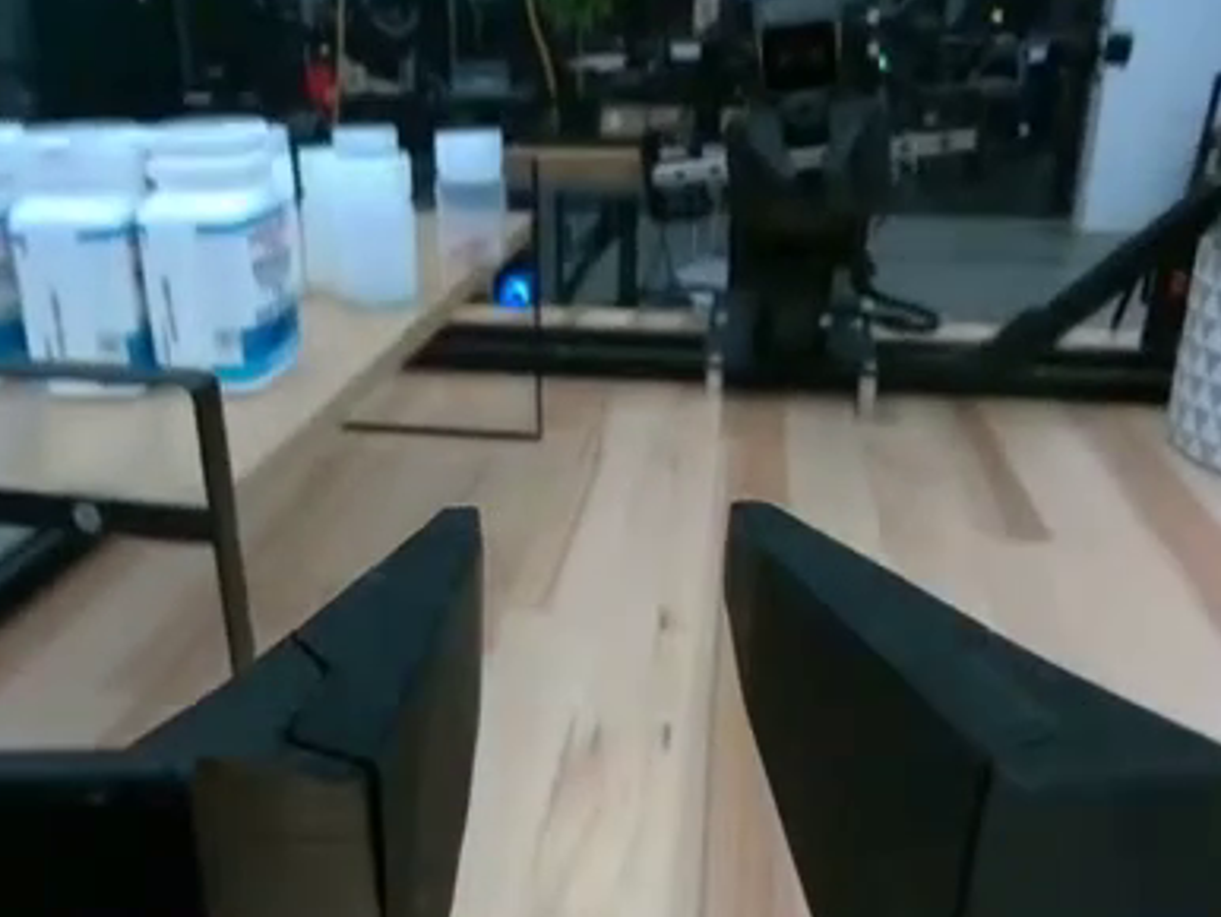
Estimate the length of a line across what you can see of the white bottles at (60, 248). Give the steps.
Physical size ≈ 3.7 cm
Edges: (14, 251), (138, 245)
Apparent size = √((138 − 14)² + (251 − 245)²) = 124 px
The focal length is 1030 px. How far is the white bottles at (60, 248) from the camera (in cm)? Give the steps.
Distance = focal length × physical size ÷ apparent size = 1030 × 3.7 ÷ 124 = 30.7 cm
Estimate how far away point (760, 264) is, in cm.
72.2
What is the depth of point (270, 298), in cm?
33.0
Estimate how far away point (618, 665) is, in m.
0.432
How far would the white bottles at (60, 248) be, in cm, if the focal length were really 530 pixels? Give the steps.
Distance = focal length × physical size ÷ apparent size = 530 × 3.7 ÷ 124 = 15.8 cm
